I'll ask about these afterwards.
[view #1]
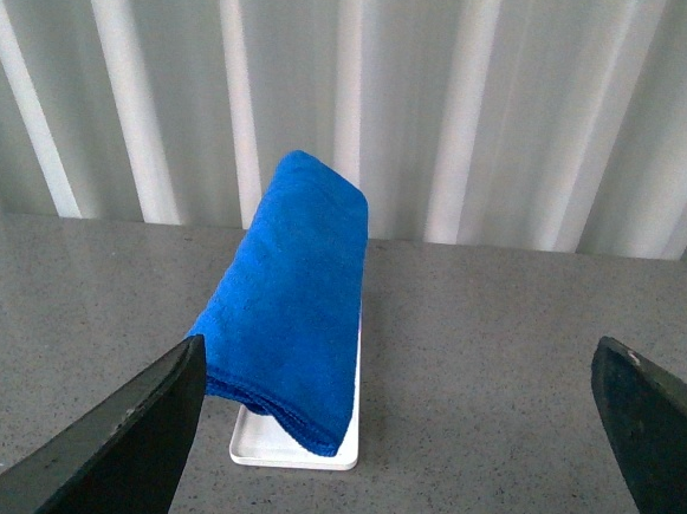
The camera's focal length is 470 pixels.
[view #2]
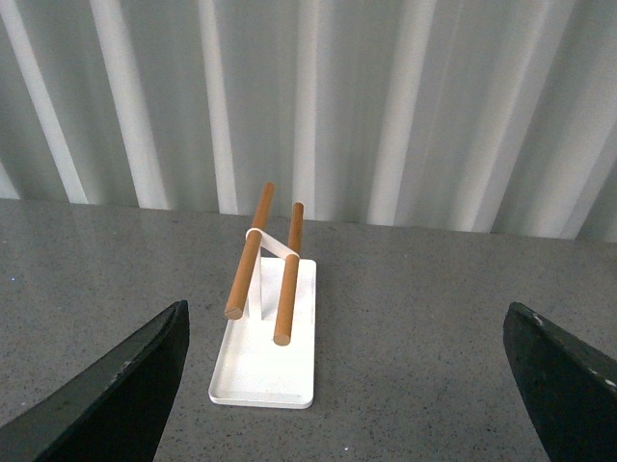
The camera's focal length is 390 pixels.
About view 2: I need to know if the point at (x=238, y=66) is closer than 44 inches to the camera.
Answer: yes
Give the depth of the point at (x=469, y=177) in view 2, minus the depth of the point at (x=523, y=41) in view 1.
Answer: 4.4 inches
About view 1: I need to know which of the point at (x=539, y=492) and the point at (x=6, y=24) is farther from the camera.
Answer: the point at (x=6, y=24)
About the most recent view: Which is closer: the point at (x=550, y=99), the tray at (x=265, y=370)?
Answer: the tray at (x=265, y=370)
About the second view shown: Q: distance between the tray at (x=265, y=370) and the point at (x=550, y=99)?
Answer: roughly 23.2 inches
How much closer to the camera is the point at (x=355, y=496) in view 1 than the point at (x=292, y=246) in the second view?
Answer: 2.8 inches
